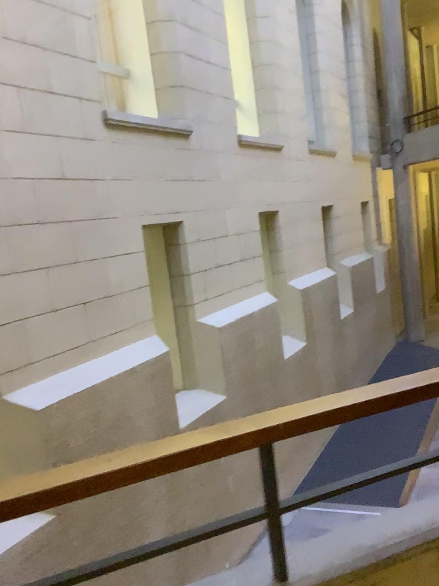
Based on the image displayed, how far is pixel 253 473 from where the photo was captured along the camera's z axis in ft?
5.58

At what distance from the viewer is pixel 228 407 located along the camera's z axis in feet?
5.98

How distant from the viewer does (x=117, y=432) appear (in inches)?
65.0

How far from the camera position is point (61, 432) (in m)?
1.59

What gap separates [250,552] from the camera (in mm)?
1811

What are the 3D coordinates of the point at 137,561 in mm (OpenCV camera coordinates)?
(-201, 653, 1615)

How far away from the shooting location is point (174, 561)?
68.0 inches

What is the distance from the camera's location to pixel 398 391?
1841mm

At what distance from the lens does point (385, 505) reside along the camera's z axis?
199cm

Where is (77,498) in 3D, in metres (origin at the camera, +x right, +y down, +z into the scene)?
(-0.32, 0.46, 1.50)

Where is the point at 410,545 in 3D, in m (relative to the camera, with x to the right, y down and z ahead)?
(0.54, 0.71, 1.85)

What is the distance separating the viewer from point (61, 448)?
1.58 metres

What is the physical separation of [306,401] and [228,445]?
30cm
